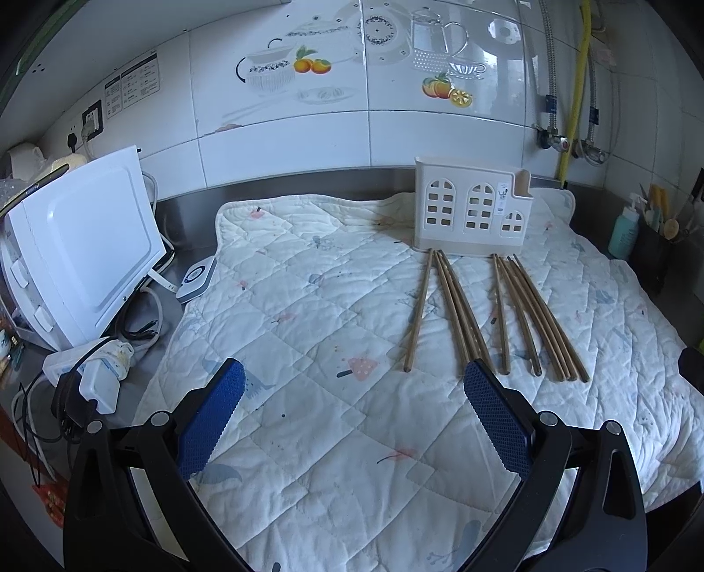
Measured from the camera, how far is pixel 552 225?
19.27 inches

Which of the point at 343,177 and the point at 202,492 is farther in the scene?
the point at 343,177

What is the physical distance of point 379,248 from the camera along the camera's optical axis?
17.06 inches

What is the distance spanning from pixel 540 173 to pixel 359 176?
1.366ft

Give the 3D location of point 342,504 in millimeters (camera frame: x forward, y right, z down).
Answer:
(142, -8, 152)

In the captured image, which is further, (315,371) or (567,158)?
(567,158)

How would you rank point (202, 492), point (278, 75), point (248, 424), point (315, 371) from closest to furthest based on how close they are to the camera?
point (202, 492) < point (248, 424) < point (315, 371) < point (278, 75)

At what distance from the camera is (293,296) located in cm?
34.0

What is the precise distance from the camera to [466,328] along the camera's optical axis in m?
0.270

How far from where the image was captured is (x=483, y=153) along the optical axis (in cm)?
45.2

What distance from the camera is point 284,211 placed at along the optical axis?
0.471 metres

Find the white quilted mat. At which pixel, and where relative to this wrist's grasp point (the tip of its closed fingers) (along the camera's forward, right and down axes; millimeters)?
[308, 440], offset (54, -36, 87)

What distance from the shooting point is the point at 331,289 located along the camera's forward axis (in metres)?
0.347

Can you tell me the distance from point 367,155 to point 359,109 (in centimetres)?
8.9

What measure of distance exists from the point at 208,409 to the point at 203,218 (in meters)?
0.517

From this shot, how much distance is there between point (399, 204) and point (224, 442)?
448 mm

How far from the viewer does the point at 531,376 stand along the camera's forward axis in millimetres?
213

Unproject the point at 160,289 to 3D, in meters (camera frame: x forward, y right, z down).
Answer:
(0.377, -0.332, 0.009)
